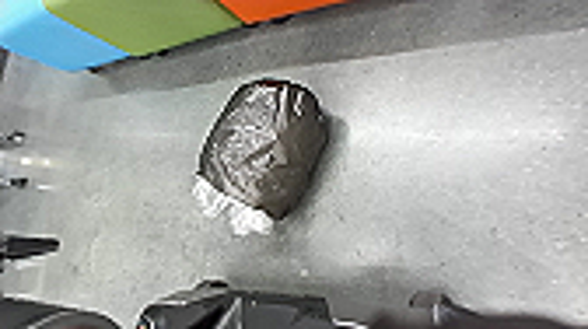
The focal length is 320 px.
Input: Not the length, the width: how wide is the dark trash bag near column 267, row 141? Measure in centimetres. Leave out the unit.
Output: 25.2
